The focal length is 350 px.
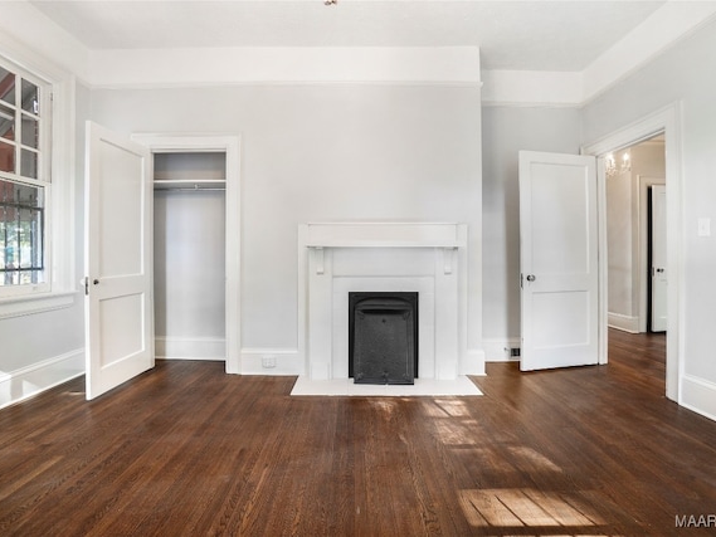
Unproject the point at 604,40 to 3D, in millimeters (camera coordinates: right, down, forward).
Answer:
(2197, -2030, 3167)

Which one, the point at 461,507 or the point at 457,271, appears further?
the point at 457,271

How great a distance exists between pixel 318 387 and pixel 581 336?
2.65 meters

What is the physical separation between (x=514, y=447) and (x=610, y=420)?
850 mm

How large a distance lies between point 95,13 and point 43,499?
3410 mm

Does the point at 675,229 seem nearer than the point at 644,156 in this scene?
Yes

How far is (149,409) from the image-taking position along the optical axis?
2.48 meters

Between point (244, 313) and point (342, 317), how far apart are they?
934 millimetres

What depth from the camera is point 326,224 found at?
3159mm

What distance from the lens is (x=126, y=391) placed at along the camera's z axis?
9.18 ft

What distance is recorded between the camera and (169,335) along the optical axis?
3.72m

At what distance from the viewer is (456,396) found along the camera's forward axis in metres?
2.75

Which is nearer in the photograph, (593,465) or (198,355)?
(593,465)

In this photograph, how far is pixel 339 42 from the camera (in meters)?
3.16

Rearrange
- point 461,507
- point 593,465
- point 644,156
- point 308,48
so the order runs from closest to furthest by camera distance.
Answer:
1. point 461,507
2. point 593,465
3. point 308,48
4. point 644,156

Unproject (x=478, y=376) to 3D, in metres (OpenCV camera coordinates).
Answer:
(1.09, 0.98, 3.20)

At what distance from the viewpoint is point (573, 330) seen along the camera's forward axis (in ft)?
11.5

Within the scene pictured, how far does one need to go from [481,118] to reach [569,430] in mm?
2797

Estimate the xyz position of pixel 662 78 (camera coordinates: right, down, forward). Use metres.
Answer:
(2.37, -1.48, 2.77)

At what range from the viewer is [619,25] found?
117 inches

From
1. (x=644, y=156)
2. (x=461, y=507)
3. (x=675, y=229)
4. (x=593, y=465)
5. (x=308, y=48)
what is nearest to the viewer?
(x=461, y=507)

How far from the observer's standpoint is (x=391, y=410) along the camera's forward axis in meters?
2.50

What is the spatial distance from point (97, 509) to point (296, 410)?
1202 millimetres
